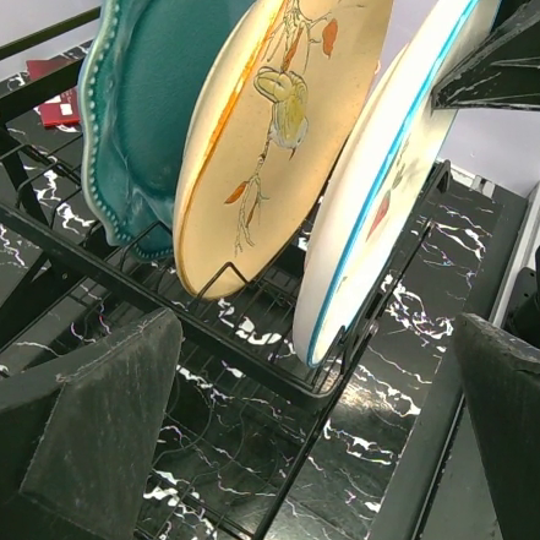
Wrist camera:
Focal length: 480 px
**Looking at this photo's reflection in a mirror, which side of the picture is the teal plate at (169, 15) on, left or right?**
Right.

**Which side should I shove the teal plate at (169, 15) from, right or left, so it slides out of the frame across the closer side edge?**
Right.

